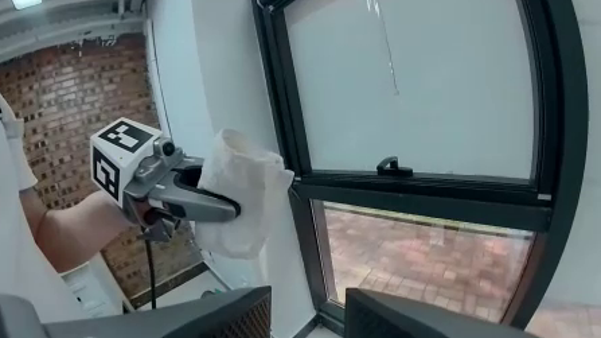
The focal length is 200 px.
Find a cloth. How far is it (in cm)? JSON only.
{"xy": [239, 171], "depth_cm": 17.6}
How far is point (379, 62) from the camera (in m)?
0.492
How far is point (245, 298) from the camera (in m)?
0.080
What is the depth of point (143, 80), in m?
1.083
